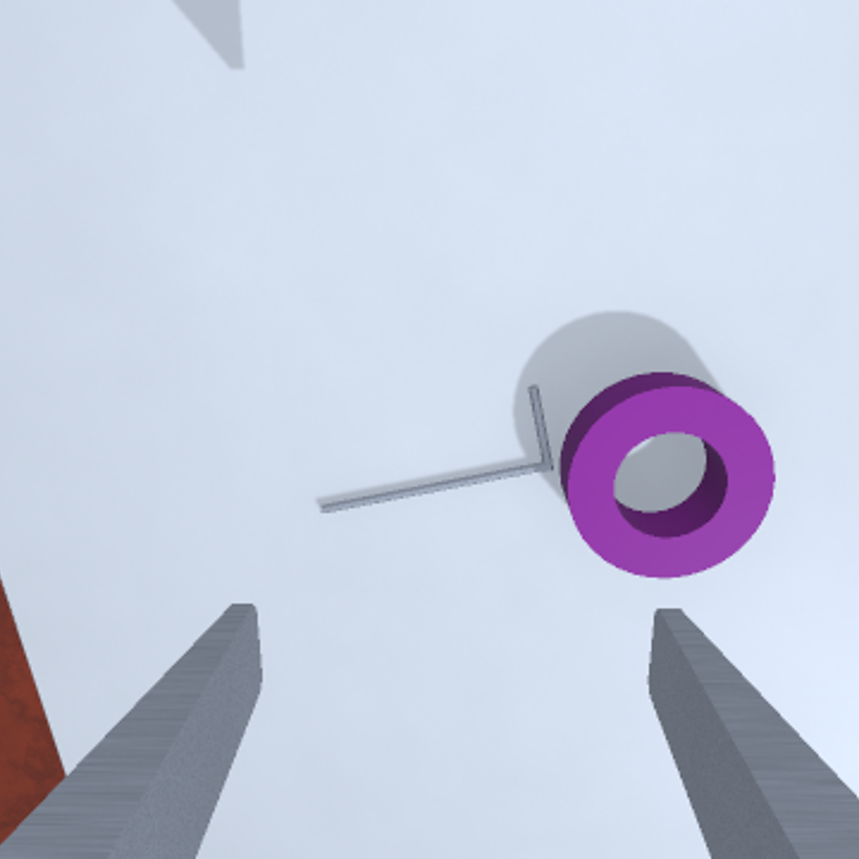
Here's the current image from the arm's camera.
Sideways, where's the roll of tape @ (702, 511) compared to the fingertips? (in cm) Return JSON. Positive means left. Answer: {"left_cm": -7.3}
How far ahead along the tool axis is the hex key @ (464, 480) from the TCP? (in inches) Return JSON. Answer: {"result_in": 4.2}
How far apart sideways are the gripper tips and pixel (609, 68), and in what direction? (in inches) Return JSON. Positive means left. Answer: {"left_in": -1.6}
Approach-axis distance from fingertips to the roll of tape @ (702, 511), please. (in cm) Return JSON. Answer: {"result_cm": 9.7}
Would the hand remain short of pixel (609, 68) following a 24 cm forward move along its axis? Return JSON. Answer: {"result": false}
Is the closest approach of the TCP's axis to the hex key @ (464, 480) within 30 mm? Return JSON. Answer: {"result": true}
